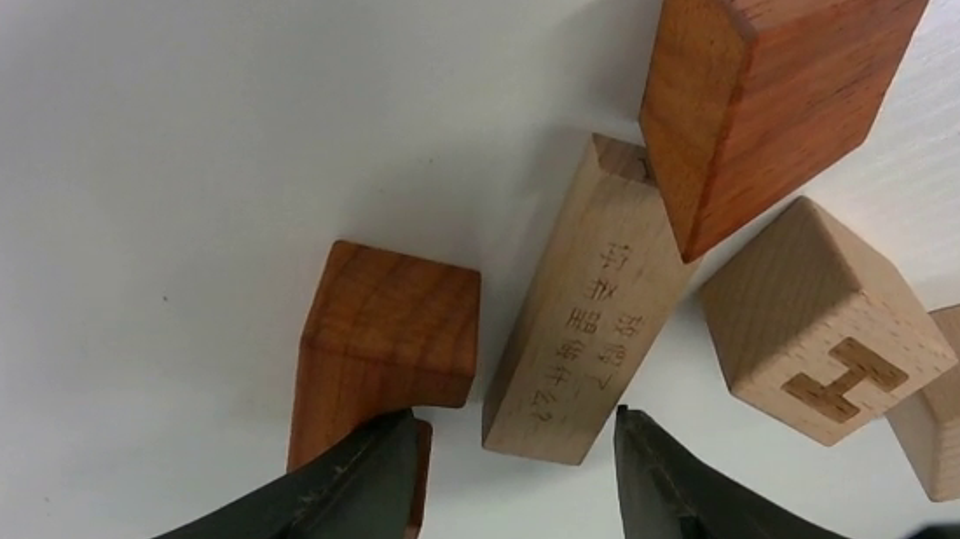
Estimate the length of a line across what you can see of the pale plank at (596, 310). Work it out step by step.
Real size ≈ 2.7 cm
Opposite edges: (531, 284), (657, 335)
Size in the image = √((657 − 531)² + (335 − 284)²) = 136 px
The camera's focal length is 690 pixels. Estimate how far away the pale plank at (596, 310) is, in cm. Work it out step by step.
Distance = focal length × real size / size in the image = 690 × 2.7 / 136 = 13.7 cm
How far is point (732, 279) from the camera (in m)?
0.138
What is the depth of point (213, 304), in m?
0.142
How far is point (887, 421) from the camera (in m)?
0.176
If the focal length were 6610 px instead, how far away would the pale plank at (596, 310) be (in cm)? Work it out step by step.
Distance = focal length × real size / size in the image = 6610 × 2.7 / 136 = 131.2 cm
